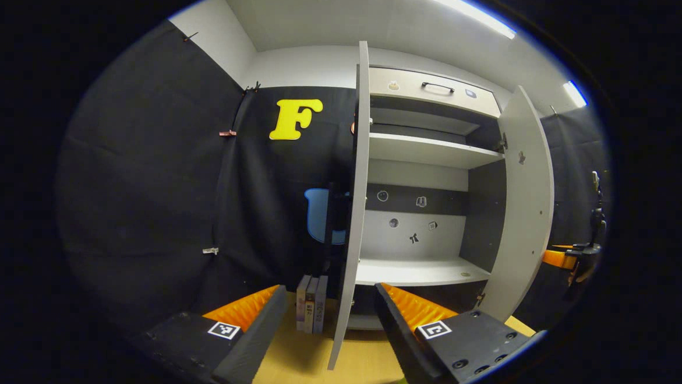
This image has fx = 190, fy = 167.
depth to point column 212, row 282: 0.670 m.
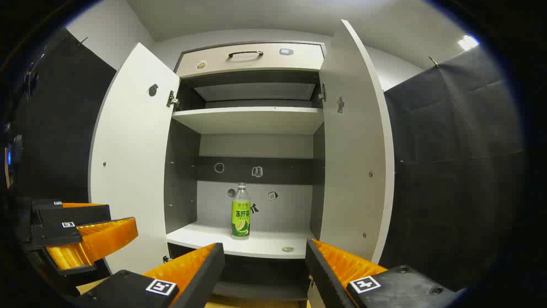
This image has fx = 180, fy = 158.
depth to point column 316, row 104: 0.616 m.
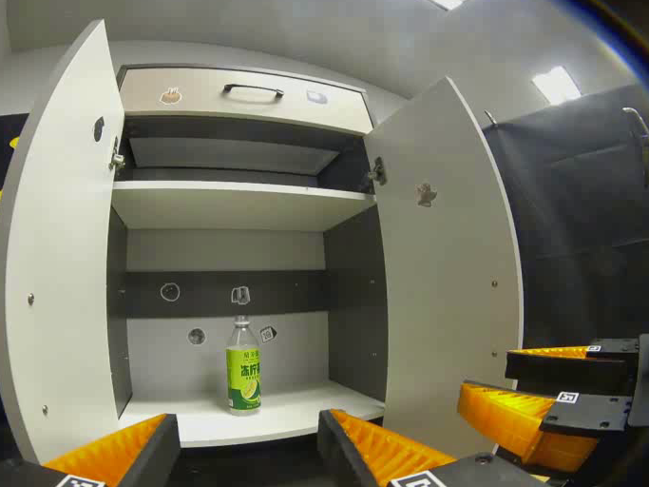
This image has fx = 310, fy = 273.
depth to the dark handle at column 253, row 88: 0.527 m.
